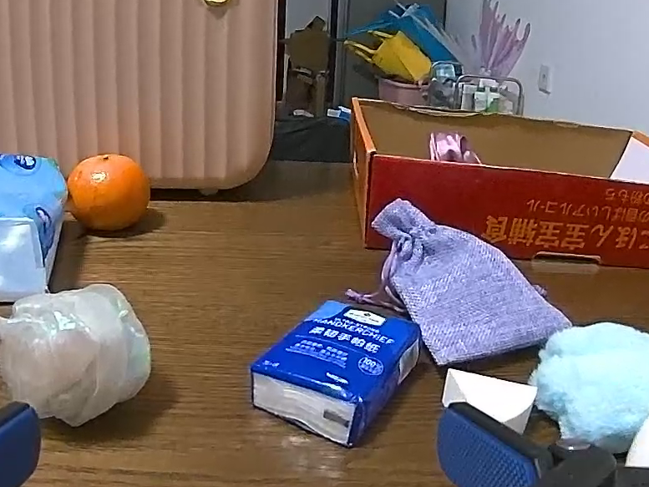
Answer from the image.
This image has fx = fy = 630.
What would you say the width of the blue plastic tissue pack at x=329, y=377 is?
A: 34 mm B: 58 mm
B
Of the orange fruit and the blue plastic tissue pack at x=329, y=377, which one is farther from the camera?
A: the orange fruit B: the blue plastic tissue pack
A
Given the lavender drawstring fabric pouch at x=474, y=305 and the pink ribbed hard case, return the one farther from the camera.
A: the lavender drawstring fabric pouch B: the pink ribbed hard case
B
